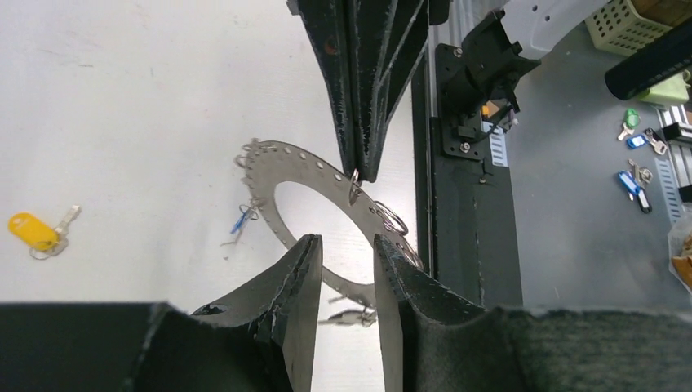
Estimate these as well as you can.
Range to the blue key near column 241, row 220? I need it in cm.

40.7 cm

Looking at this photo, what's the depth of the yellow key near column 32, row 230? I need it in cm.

34.3 cm

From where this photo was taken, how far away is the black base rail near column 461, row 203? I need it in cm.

50.1 cm

